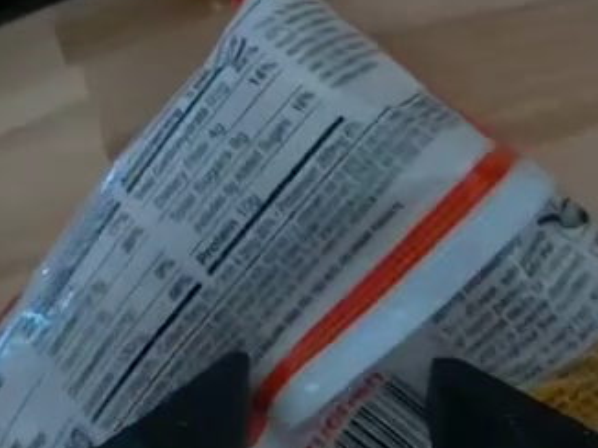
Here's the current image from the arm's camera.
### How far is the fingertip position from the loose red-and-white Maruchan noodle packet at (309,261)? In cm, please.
About 2.7 centimetres.

